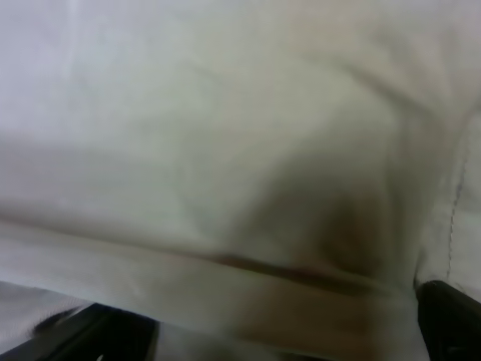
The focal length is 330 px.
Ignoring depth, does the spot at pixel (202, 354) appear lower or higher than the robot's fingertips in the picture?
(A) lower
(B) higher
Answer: A
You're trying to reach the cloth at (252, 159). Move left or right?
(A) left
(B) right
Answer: A
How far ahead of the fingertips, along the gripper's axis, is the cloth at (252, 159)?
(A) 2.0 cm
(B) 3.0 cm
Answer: B
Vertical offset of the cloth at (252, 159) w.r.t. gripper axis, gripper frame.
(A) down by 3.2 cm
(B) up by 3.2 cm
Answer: B
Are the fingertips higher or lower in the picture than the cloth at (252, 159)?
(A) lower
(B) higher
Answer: A
